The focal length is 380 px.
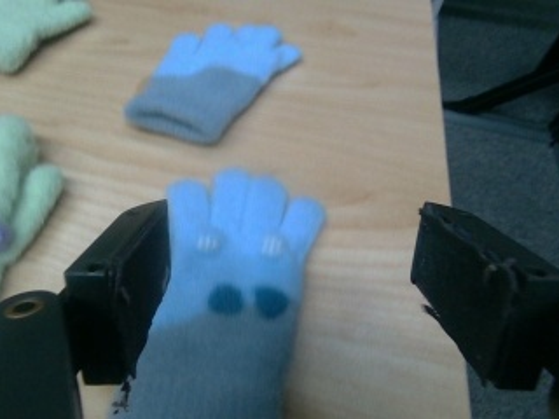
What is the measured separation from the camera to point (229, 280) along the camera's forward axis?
0.510 feet

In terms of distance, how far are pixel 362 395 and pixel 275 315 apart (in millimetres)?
44

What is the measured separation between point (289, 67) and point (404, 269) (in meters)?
0.162

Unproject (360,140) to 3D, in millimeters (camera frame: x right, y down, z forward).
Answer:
(47, -41, 226)

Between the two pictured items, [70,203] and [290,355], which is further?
[70,203]

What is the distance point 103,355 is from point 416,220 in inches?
6.44

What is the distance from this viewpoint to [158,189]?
7.50 inches

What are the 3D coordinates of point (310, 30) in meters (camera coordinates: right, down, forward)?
(0.023, -0.139, 0.297)

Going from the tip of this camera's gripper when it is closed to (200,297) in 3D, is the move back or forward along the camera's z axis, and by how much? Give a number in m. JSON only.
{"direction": "forward", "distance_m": 0.037}

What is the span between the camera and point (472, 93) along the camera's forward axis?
4.193 ft

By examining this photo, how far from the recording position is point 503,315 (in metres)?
0.070

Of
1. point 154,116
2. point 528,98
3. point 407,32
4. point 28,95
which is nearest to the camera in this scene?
point 154,116

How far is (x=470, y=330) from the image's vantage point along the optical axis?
0.080m

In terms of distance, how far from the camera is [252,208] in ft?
0.589

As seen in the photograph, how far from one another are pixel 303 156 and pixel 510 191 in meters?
1.043

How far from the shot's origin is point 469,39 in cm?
148.9

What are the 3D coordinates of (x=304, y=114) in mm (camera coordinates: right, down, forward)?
(15, -59, 236)

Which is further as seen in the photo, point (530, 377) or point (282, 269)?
point (282, 269)

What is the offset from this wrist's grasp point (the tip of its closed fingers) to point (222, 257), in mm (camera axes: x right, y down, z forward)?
(-26, 12, 49)

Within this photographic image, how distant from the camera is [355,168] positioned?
0.697ft

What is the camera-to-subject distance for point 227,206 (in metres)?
0.179

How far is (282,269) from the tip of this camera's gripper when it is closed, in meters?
0.049

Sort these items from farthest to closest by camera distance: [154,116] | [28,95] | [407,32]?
[407,32] → [28,95] → [154,116]

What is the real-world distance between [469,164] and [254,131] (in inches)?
41.03

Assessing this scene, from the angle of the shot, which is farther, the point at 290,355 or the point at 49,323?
the point at 290,355

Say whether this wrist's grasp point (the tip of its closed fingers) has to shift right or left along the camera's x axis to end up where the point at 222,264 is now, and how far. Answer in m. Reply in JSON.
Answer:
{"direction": "left", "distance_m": 0.025}

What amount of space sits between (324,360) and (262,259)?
0.153 feet
